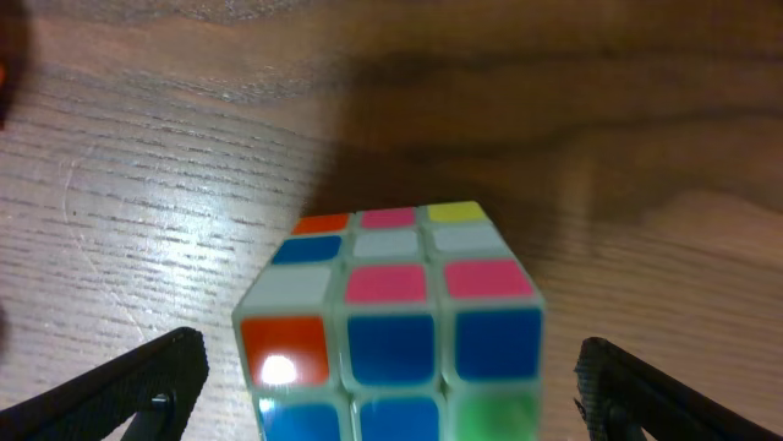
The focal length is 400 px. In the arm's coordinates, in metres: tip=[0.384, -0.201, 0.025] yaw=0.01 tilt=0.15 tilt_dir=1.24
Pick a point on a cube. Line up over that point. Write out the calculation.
Cube: at (398, 417)
Going straight down, the gripper lands at: (387, 364)
Error right in the image ≈ 0.001 m
Error up in the image ≈ 0.004 m
Image right, in the arm's axes = (cos(yaw), sin(yaw)) = (cos(0.01), sin(0.01)) = (1.000, 0.010)
Image up, in the arm's axes = (-sin(yaw), cos(yaw)) = (-0.010, 1.000)
Move = error right × image right + error up × image up = 0.001 × (1.000, 0.010) + 0.004 × (-0.010, 1.000) = (0.001, 0.004) m
Target = tip + move = (0.384, -0.201) + (0.001, 0.004) = (0.385, -0.197) m
Length of the move = √(0.001² + 0.004²) = 0.004 m
Already lined up (within 0.02 m)? 0.004 < 0.02, so yes
